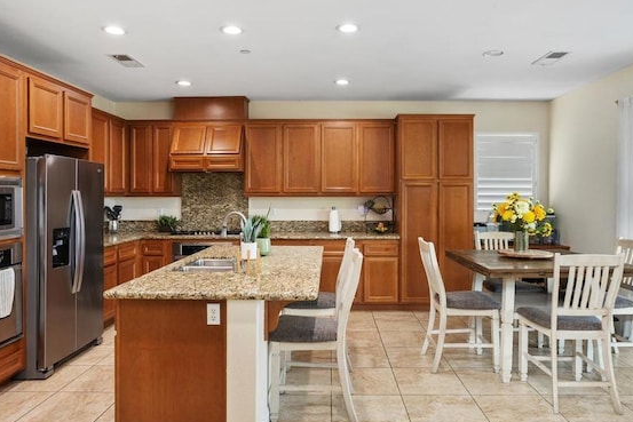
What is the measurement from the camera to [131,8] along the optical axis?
3.05 metres

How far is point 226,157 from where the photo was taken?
5431 millimetres

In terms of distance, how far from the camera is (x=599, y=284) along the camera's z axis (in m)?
2.82

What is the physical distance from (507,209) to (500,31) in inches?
55.0

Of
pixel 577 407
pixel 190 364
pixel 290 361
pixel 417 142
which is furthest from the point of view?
pixel 417 142

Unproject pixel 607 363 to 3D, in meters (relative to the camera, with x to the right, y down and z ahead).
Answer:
(1.86, 0.97, 2.80)

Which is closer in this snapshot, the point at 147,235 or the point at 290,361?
the point at 290,361

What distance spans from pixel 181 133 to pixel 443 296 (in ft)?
12.4

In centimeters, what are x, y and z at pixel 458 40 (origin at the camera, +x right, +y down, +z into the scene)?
(115, -138, 360)

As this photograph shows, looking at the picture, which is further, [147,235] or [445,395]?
[147,235]

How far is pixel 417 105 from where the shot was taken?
5799mm

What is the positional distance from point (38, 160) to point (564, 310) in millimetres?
3806

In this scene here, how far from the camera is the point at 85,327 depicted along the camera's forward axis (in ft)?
12.4

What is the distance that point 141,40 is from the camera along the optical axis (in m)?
3.65

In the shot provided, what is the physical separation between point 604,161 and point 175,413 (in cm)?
468

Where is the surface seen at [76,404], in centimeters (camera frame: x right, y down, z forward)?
(-155, 125, 290)

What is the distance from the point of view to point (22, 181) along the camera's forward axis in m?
3.26

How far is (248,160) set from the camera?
560cm

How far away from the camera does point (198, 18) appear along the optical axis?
3208mm

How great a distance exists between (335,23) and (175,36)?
4.21 feet

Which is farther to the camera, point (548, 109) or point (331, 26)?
point (548, 109)

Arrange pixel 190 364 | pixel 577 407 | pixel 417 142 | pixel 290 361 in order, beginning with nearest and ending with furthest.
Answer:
1. pixel 190 364
2. pixel 577 407
3. pixel 290 361
4. pixel 417 142

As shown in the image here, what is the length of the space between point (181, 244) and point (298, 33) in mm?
2937
